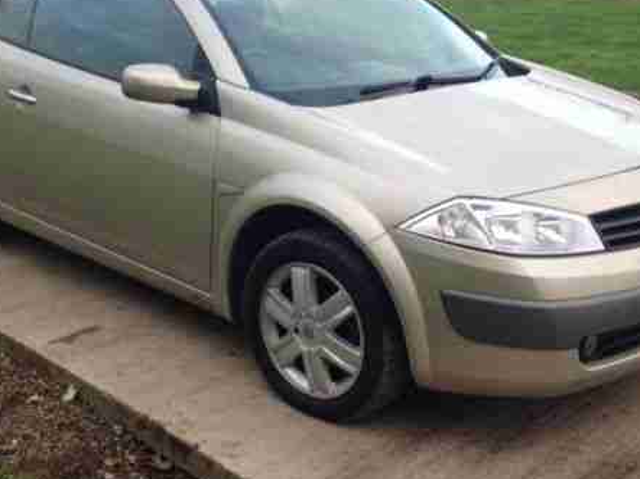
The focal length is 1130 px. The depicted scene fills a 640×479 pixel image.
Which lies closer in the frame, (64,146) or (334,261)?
(334,261)

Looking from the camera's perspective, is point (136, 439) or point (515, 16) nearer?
point (136, 439)

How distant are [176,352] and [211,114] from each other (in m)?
0.99

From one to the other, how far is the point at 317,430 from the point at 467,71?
5.58 ft

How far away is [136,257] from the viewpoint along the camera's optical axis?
4630mm

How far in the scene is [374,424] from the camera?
3.90 metres

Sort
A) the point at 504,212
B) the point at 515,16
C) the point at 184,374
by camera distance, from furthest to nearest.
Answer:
the point at 515,16 → the point at 184,374 → the point at 504,212

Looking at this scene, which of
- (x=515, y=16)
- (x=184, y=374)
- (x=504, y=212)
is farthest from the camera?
(x=515, y=16)

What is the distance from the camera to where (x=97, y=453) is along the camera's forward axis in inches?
152

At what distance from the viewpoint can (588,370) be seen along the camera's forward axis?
3601 millimetres

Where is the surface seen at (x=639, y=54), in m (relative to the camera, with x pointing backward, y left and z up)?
(-9.80, -2.74, 1.59)

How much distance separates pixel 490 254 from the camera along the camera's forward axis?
3.45 meters

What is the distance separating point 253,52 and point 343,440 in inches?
60.4

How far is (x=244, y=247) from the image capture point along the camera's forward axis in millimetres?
4127

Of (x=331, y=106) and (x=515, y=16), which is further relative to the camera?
(x=515, y=16)

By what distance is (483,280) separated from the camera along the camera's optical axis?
136 inches

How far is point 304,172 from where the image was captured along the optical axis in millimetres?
3841

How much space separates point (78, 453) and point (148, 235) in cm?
101

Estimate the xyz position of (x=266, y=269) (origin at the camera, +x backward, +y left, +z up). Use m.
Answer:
(-3.96, 0.19, -0.10)

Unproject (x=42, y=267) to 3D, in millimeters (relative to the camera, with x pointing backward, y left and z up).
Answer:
(-5561, 1381, -140)

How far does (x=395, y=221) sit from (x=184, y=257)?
43.4 inches

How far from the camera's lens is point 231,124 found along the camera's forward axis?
4.13 meters

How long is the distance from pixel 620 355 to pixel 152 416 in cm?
160
